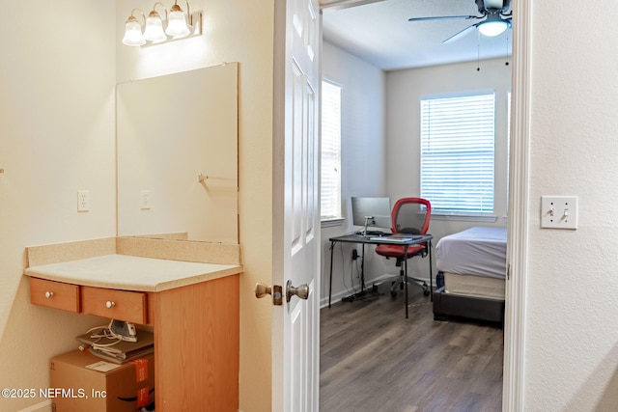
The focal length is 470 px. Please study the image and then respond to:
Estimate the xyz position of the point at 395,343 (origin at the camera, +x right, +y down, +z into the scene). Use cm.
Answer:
(68, 108, 371)

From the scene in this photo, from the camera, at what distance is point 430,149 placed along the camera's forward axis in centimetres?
588

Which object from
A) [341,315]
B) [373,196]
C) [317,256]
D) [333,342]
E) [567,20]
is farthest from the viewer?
[373,196]

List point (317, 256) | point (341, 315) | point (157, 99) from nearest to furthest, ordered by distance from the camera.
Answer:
point (317, 256) → point (157, 99) → point (341, 315)

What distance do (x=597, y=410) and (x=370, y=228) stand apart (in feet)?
12.5

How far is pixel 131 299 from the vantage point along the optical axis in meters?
1.97

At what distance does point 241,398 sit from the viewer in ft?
7.69

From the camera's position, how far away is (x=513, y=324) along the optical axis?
5.64 feet

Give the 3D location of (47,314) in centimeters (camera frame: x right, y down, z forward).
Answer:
(-134, 55, 243)

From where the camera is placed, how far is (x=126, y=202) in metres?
2.75

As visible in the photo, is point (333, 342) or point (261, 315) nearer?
point (261, 315)

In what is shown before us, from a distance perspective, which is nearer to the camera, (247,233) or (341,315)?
(247,233)

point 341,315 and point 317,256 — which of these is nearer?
point 317,256

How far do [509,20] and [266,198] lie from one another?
2.59 m

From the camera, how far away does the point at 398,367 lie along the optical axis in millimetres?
3225

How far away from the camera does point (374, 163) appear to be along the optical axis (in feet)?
19.2

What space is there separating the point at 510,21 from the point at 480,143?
208 cm

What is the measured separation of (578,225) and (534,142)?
324mm

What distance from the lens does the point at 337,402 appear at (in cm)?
267

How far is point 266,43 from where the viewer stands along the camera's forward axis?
2270 millimetres

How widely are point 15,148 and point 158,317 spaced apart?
113 centimetres

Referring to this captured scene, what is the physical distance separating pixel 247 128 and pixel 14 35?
1.18m

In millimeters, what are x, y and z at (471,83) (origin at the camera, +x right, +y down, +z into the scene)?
(1918, -1446, 5594)
